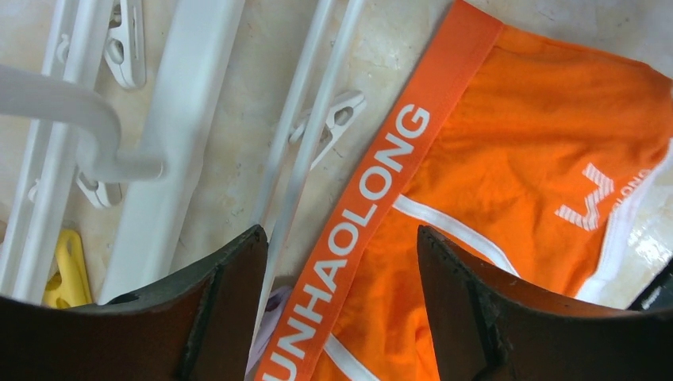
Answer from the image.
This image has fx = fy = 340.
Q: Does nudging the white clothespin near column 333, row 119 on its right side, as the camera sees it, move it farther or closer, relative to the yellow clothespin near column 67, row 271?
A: closer
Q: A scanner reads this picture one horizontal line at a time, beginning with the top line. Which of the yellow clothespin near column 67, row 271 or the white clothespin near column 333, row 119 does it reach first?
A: the white clothespin
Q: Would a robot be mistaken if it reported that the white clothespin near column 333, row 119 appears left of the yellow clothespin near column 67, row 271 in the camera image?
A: yes
